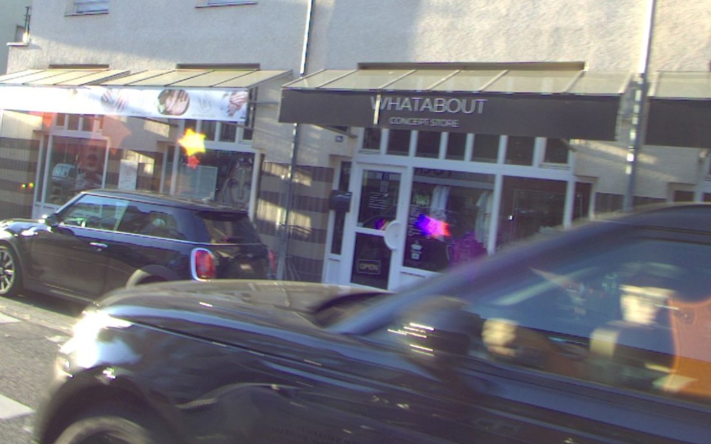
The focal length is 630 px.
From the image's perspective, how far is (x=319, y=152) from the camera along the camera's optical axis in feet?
34.9

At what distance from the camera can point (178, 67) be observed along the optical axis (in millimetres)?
12077

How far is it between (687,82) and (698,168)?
105cm

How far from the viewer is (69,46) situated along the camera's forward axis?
44.4 feet

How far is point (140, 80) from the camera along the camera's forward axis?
1254cm

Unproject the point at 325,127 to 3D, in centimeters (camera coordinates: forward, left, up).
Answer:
(940, 47, 137)

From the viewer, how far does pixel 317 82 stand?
10666 mm

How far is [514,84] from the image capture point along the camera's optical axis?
9.49 metres

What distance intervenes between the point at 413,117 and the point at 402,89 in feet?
6.09

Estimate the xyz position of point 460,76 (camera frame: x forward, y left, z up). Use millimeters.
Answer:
(9455, -1521, 2081)

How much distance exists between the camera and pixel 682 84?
8432 millimetres

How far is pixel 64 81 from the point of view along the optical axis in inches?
543

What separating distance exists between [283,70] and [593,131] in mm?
5434

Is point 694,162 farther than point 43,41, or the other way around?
point 43,41

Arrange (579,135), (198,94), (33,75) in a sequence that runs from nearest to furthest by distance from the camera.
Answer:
(579,135) → (198,94) → (33,75)

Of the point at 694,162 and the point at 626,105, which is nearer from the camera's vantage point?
the point at 626,105

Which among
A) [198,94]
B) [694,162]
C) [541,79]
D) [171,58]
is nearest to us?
[694,162]

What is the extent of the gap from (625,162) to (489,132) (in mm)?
1982

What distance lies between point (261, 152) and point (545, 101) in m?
5.42

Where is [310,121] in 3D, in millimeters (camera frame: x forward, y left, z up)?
(9198, 682, 1439)

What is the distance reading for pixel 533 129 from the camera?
788 centimetres

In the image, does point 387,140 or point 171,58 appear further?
point 171,58

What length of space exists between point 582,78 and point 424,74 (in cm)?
233
